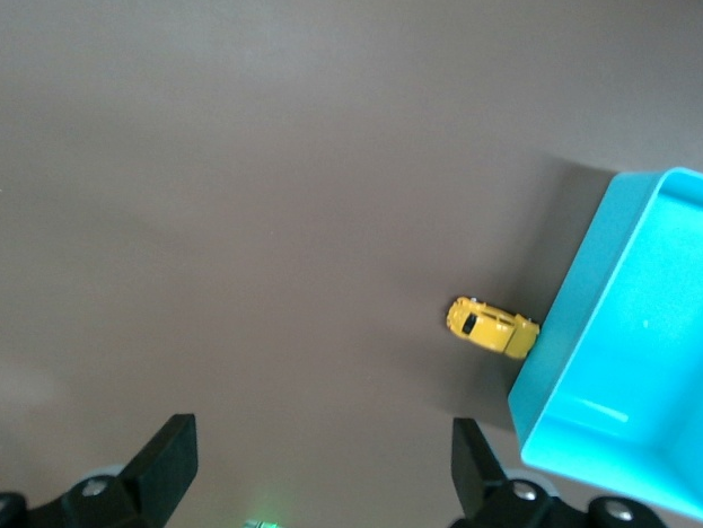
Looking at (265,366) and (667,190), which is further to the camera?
(265,366)

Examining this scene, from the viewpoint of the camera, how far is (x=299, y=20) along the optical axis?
1.486 feet

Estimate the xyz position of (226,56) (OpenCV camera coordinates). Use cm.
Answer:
(-13.4, -22.2, 46.8)

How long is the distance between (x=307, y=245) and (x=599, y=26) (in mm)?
379

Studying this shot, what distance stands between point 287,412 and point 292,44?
1.464 feet

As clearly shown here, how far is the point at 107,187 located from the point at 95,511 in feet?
1.643

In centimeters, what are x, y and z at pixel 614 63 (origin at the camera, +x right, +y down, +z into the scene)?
(26.8, -20.4, 43.9)

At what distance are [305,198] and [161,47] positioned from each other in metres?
0.221

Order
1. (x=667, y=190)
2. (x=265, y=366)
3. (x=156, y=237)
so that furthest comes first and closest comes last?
(x=265, y=366), (x=156, y=237), (x=667, y=190)

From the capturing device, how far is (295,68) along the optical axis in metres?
0.466

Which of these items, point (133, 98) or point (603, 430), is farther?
point (603, 430)

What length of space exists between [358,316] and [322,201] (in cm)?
14.6

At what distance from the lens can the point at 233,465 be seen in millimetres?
611

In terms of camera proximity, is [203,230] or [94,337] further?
[94,337]

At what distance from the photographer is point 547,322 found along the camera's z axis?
508 millimetres

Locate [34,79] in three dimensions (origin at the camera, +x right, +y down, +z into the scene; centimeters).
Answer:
(-35.5, -20.6, 49.0)

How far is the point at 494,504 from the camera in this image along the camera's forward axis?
0.324 feet

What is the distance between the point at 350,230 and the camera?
508 millimetres

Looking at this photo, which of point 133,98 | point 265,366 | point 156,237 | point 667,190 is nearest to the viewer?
point 667,190

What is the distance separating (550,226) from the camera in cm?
48.8

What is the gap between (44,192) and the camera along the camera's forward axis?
0.525m

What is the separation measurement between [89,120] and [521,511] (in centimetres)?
56.8

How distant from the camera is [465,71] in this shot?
0.453 m
